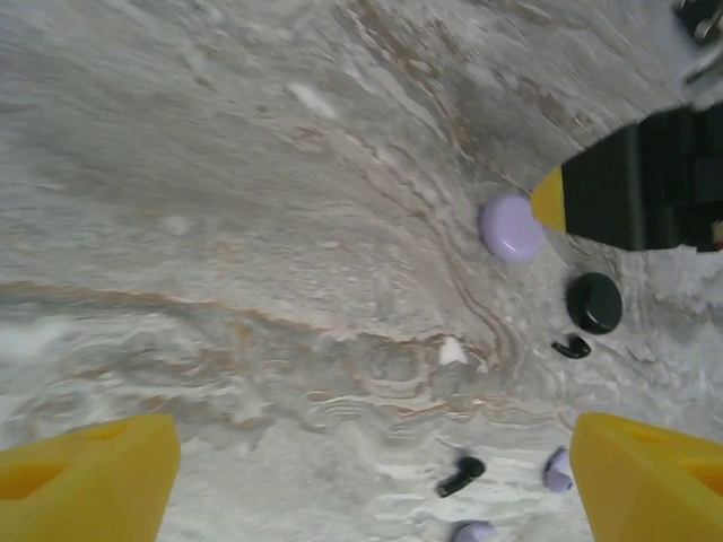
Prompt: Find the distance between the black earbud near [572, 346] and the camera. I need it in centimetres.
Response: about 33.6 centimetres

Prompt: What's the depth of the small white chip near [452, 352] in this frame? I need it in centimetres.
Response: about 28.6 centimetres

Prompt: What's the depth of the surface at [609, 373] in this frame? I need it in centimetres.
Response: about 35.7 centimetres

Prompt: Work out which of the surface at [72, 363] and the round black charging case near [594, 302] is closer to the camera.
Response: the surface at [72, 363]

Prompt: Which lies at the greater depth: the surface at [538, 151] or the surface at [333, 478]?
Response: the surface at [538, 151]

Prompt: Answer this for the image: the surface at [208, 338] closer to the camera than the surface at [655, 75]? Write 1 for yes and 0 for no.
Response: 1

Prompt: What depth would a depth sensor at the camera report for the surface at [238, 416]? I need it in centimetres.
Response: about 21.7 centimetres

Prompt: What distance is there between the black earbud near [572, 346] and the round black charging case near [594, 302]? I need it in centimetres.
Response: about 3.8 centimetres

